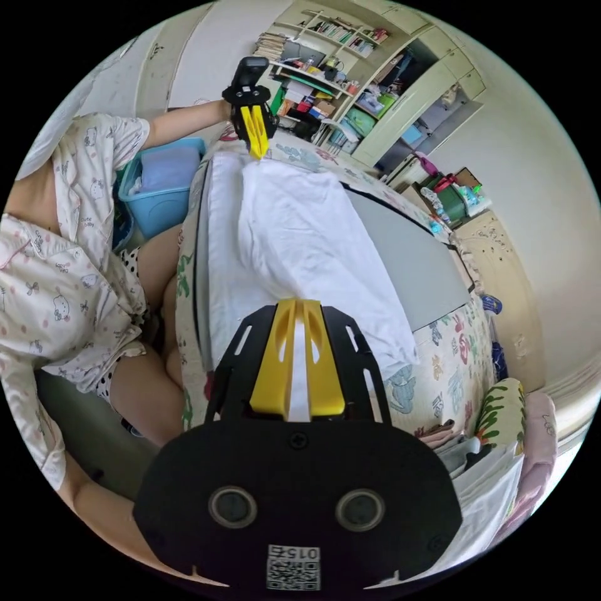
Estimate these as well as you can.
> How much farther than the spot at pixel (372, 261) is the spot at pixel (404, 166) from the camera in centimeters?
127.0 centimeters
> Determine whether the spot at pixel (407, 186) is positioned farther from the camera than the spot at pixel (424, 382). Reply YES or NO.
YES
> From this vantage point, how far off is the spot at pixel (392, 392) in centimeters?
29.1 centimeters
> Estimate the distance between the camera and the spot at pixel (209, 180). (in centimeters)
26.6 centimeters
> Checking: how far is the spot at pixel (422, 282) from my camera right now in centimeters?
48.5 centimeters
